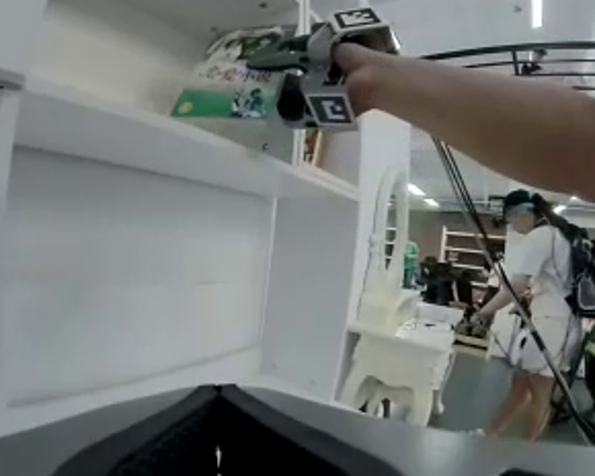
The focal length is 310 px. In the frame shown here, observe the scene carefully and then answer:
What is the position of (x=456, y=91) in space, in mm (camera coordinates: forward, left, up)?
(296, -165, 144)

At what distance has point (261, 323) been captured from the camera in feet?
2.893

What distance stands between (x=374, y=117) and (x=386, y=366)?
1224 mm

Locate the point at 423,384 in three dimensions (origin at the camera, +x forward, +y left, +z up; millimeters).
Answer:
(1330, -580, -638)

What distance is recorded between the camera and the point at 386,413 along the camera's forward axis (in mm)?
1865

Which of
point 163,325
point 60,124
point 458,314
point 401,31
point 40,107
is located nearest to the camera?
point 40,107

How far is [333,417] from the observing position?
0.278 feet

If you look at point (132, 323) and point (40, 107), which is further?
point (132, 323)

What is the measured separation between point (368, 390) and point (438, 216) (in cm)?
536.5

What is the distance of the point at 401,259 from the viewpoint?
7.172ft

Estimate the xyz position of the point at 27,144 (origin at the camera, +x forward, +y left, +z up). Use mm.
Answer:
(327, 379, 140)

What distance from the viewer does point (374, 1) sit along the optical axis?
4.406 metres

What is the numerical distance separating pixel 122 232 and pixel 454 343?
1.847 m

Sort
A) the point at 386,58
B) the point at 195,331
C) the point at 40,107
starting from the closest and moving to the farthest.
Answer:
the point at 40,107 → the point at 386,58 → the point at 195,331

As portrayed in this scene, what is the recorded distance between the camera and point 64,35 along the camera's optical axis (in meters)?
0.355

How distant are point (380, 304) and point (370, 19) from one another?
4.658 feet

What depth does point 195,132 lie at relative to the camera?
0.327 meters

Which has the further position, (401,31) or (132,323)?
(401,31)

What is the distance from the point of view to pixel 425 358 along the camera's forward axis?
4.376ft

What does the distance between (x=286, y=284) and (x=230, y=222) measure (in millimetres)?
239

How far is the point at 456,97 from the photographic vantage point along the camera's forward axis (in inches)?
11.69

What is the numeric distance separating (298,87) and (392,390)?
1.582 metres

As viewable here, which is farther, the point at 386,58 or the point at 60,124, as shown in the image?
the point at 386,58
